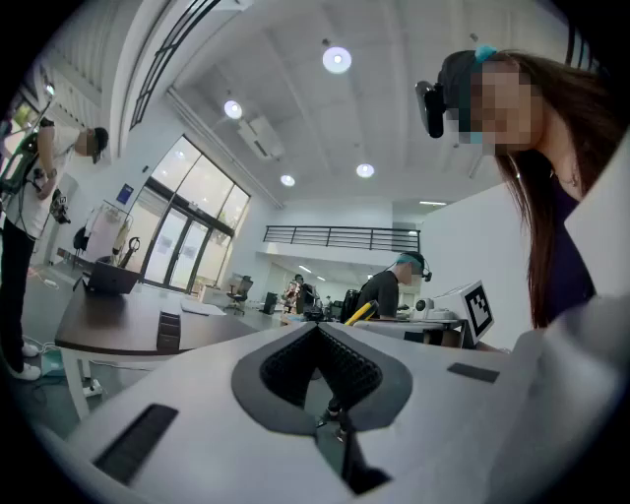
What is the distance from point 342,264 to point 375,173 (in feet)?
11.585

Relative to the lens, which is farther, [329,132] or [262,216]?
[262,216]

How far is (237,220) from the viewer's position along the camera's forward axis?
5219mm

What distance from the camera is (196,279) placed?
3.888m

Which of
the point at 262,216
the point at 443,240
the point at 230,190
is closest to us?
the point at 443,240

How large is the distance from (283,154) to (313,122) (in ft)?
5.278

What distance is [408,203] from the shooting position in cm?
506.4

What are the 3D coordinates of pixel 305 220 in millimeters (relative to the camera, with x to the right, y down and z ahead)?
(-426, -1205, 5740)

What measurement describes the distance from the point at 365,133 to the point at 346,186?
2142 millimetres

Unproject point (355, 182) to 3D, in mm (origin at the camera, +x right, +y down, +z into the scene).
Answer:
(1510, -2625, 5334)

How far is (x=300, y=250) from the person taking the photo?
523.9cm

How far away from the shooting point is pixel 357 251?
452.4cm

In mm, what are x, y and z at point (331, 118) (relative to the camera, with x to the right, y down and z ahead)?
(425, -3829, 3461)

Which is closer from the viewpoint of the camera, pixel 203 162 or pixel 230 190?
pixel 203 162

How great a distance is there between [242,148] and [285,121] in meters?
1.757

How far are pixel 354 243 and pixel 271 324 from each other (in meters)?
3.669

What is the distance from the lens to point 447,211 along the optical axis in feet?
8.298

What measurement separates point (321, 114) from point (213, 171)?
387.4 centimetres

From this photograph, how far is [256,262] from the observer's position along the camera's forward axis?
19.290ft

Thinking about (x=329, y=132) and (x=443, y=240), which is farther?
(x=329, y=132)

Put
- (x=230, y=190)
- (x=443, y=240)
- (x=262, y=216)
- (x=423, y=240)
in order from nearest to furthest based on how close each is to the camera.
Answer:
(x=443, y=240)
(x=423, y=240)
(x=230, y=190)
(x=262, y=216)

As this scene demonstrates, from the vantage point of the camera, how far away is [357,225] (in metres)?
4.868

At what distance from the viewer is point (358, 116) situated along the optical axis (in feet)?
10.687
